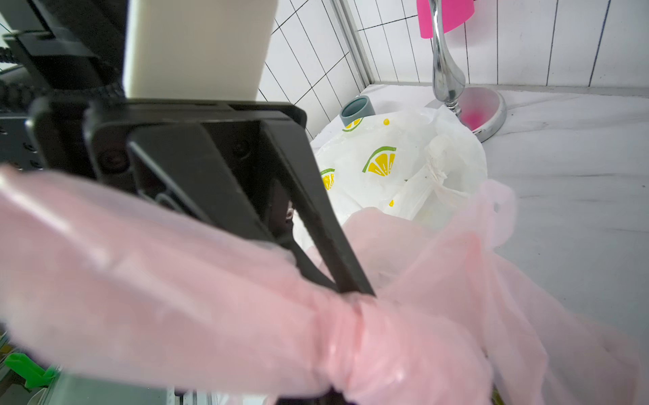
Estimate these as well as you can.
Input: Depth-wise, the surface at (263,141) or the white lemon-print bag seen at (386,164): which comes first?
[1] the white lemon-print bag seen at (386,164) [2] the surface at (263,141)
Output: 2
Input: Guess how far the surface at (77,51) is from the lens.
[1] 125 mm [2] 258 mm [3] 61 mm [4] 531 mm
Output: 1
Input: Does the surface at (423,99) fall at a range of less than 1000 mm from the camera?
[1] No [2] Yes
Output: 2
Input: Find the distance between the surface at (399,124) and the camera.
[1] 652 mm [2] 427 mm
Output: 2
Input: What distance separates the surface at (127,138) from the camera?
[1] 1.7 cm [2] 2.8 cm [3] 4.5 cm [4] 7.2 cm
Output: 4
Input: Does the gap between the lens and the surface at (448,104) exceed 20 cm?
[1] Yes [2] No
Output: 1
